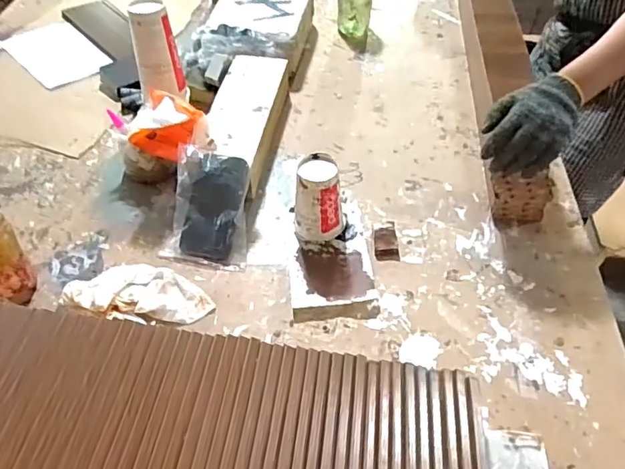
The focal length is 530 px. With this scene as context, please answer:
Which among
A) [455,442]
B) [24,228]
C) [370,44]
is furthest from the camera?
[370,44]

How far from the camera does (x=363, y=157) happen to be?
1.018 m

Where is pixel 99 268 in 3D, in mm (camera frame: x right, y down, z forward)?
(-329, 52, 812)

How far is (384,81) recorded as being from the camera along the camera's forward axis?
47.16 inches

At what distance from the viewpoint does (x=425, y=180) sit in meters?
0.966

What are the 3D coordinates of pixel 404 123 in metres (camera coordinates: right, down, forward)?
(0.191, -0.228, 1.089)

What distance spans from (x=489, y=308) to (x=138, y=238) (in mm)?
563

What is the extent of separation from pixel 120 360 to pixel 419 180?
611mm

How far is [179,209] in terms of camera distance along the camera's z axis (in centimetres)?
84.5

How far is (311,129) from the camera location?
107.7cm

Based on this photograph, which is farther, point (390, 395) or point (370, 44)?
point (370, 44)

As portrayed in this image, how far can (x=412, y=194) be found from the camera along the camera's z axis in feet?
3.079

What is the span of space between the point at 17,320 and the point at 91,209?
336 millimetres

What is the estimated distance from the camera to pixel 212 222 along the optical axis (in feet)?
2.705

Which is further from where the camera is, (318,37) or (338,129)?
(318,37)

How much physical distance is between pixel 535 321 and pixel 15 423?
0.656m

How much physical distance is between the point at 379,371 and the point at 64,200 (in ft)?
2.118

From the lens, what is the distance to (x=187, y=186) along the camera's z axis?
85.2cm

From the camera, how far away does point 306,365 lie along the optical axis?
1.901 feet

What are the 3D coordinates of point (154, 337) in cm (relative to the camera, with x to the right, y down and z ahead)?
(-17.8, 11.7, 59.6)

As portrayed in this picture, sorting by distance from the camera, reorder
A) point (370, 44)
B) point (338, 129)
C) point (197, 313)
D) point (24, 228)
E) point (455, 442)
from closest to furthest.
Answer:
1. point (455, 442)
2. point (197, 313)
3. point (24, 228)
4. point (338, 129)
5. point (370, 44)

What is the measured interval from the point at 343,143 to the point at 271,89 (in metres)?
0.177
